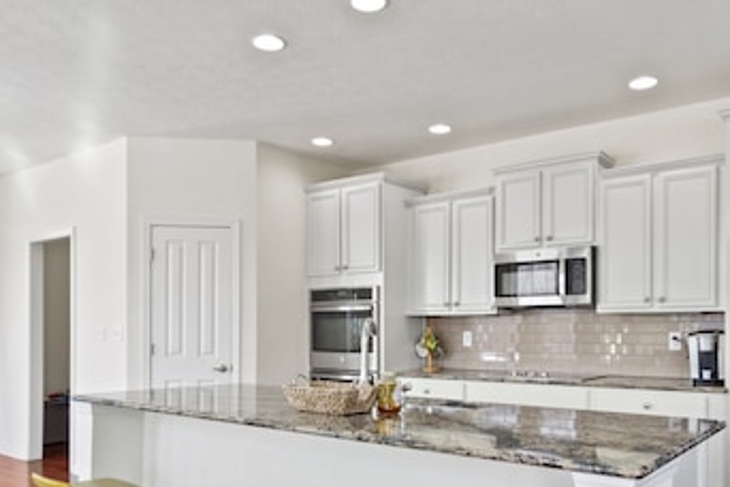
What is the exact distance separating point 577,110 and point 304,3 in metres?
2.24

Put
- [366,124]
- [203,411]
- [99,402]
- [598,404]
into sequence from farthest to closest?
1. [366,124]
2. [598,404]
3. [99,402]
4. [203,411]

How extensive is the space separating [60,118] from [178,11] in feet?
6.97

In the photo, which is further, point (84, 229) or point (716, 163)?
point (84, 229)

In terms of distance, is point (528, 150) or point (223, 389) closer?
point (223, 389)

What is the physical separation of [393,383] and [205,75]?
2488 mm

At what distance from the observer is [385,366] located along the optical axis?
5309mm

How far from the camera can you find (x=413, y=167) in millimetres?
6133

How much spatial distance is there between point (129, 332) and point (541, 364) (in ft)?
10.4

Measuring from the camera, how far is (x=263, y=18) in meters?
3.50

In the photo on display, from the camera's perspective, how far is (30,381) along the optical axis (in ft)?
21.4

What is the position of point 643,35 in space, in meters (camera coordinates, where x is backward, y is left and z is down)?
(-3.57, -1.43, -1.05)

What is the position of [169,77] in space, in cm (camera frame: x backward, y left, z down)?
(-430, 116, -97)

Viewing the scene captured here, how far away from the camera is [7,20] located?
3554mm

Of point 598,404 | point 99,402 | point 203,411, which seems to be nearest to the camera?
point 203,411

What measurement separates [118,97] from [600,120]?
10.8 ft

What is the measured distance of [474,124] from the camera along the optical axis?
512 centimetres

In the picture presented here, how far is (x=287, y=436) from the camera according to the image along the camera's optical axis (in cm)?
280

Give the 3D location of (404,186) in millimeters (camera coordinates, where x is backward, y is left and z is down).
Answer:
(-5675, -334, -447)

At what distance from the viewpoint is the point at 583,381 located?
4.21 m

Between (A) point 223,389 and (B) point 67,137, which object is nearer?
(A) point 223,389

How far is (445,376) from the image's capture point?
15.7ft

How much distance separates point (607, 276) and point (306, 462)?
267cm
